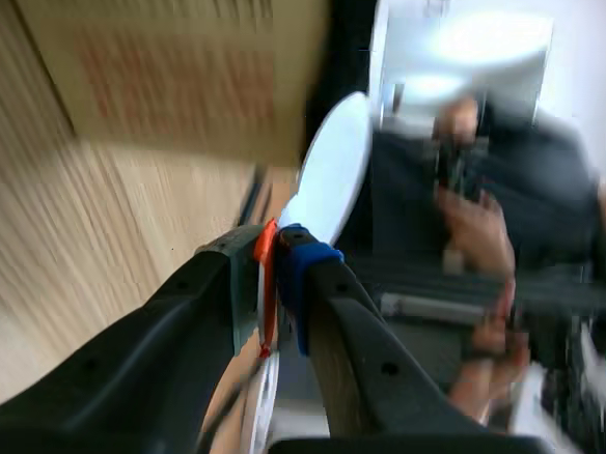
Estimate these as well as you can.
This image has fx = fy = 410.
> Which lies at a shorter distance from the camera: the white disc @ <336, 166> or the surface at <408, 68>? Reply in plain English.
Of the white disc @ <336, 166> and the surface at <408, 68>, the camera is closer to the white disc @ <336, 166>.
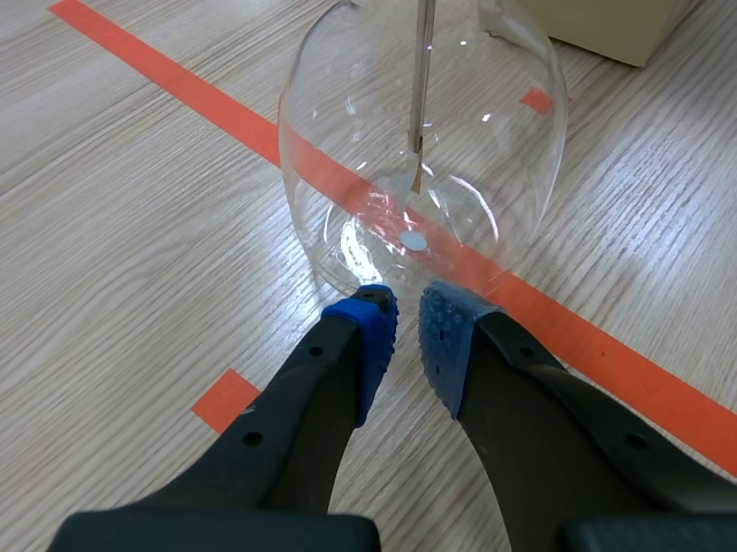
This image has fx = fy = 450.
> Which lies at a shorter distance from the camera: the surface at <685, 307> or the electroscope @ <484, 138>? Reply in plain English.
Of the surface at <685, 307> and the electroscope @ <484, 138>, the camera is closer to the surface at <685, 307>.
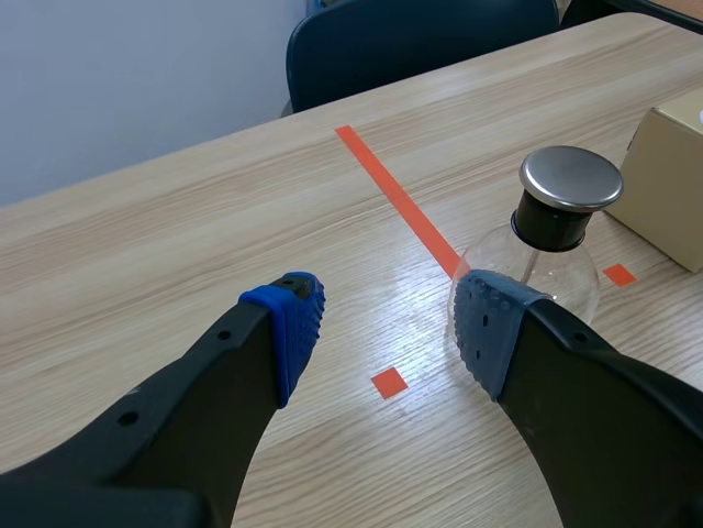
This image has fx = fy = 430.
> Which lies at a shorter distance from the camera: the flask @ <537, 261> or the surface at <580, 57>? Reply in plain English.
Of the flask @ <537, 261> and the surface at <580, 57>, the camera is closer to the flask @ <537, 261>.
